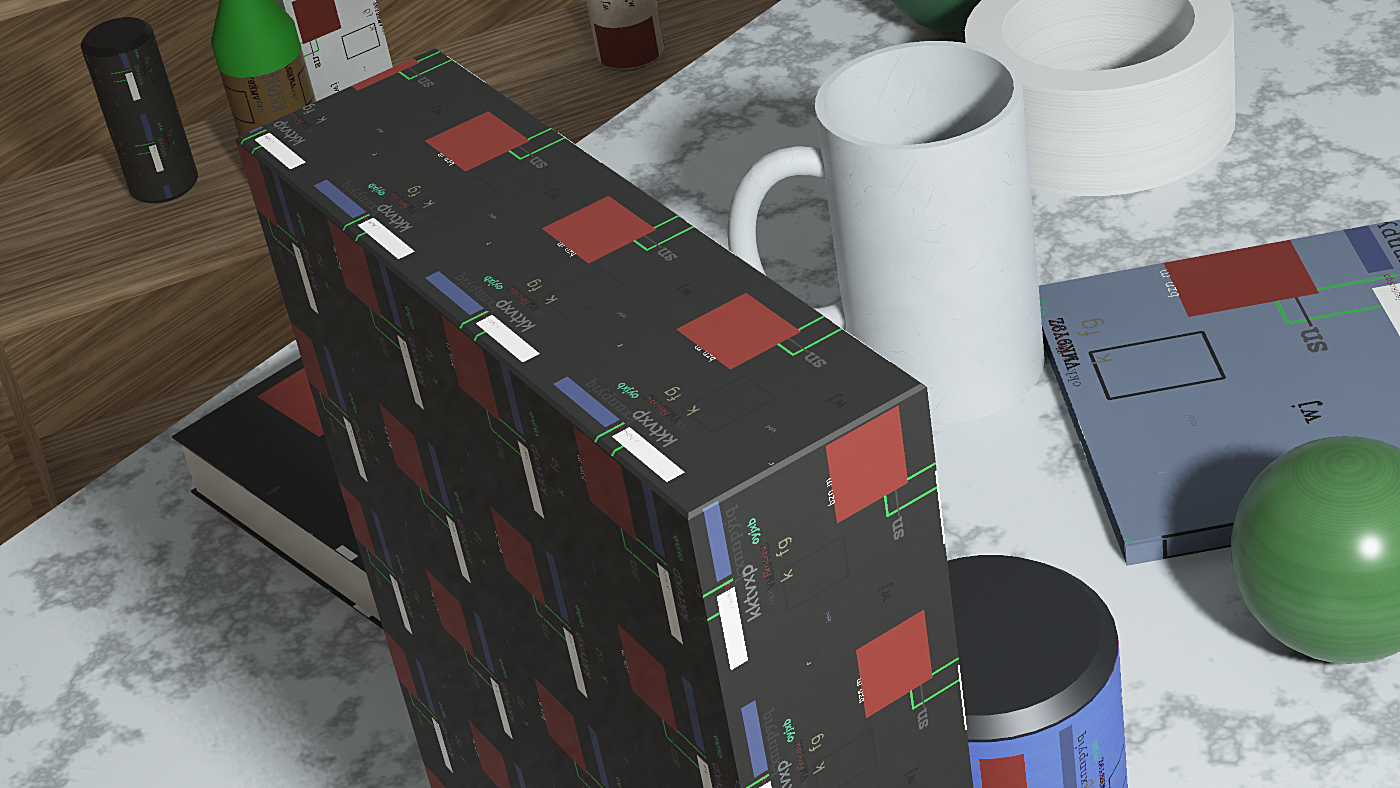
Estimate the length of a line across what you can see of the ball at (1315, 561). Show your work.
Actual span ~ 6.4 cm
Edge pixels: (1315, 440), (1315, 658)
Span in the image = 658 - 440 = 218 px
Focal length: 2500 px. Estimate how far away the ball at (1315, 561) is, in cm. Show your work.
Distance from the camera = focal length * actual span / span in the image = 2500 * 6.4 / 218 = 73.4 cm
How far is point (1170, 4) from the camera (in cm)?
101.4
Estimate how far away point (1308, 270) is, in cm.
90.8
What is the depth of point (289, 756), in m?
0.80
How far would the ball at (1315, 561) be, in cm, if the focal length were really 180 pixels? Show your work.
Distance from the camera = focal length * actual span / span in the image = 180 * 6.4 / 218 = 5.3 cm
